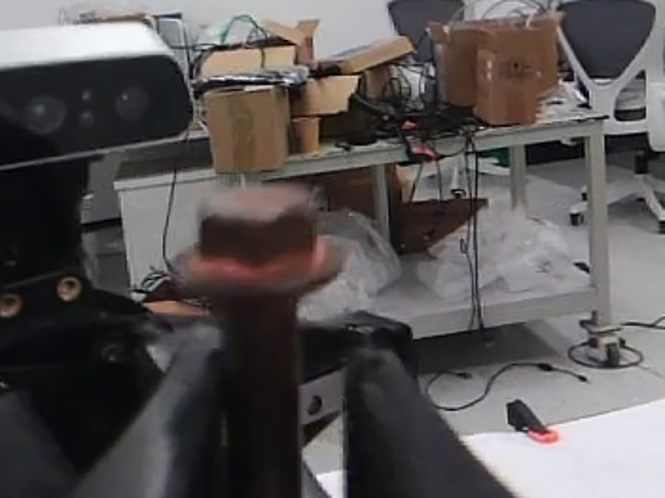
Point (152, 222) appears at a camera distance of 2.81 metres.
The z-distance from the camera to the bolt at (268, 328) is 0.10 metres.
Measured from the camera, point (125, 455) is 0.10 metres away.
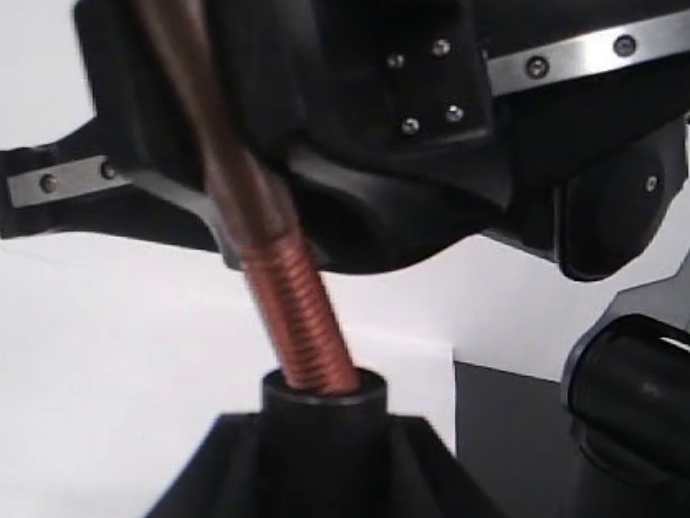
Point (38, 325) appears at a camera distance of 0.68 metres.
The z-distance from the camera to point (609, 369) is 0.46 metres.
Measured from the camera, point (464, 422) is 0.67 metres away.
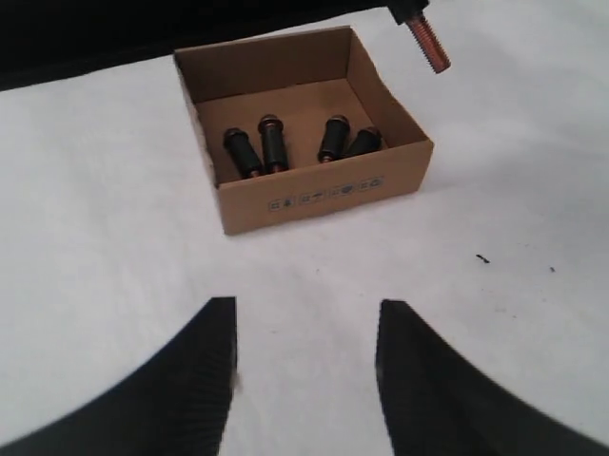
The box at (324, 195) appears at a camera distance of 0.33 metres.
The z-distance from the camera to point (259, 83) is 0.43 metres.
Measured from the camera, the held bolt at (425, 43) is 0.25 metres away.
